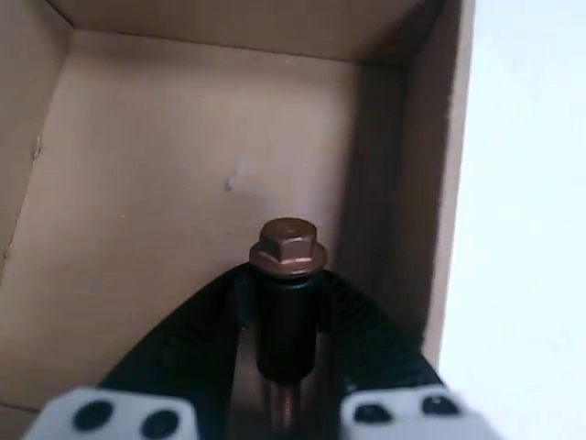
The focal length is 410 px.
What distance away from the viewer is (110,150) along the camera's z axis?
0.17 metres

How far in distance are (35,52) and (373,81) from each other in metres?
0.14

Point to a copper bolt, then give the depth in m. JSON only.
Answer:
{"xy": [288, 246], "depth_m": 0.116}

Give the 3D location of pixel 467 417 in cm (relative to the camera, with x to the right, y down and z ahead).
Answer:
(3.0, 3.6, 7.5)

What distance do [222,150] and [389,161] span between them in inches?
2.61

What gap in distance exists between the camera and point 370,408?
0.257ft

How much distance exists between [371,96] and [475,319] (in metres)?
0.09

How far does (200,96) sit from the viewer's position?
0.556 feet

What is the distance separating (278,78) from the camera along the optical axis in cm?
16.9

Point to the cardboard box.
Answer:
[439, 137]

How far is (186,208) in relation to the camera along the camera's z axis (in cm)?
16.1

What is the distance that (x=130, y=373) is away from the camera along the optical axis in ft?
0.28

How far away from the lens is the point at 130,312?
0.508ft

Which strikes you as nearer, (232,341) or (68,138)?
(232,341)

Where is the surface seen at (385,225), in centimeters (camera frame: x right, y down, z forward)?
(3.2, 0.2, 15.6)

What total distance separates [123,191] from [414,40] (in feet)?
0.41

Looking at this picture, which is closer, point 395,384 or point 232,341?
point 395,384

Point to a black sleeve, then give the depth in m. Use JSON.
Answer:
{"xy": [285, 324], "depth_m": 0.124}

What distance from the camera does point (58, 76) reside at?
176 millimetres

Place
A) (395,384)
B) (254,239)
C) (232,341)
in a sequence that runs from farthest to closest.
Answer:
(254,239) → (232,341) → (395,384)
